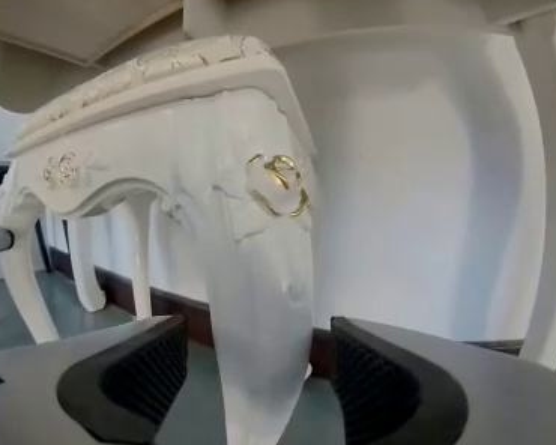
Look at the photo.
In this picture, how far from the camera is the spot at x=116, y=259? (Unit: cm) Leave out the unit. Answer: 51.8
Compute the depth of the spot at x=445, y=193 in camera coordinates. (Unit: cm) Leave out the unit. Answer: 28.2
Checking: how far is the spot at x=89, y=280 from my camera right now? (Unit: cm) Leave out the unit. Answer: 47.8
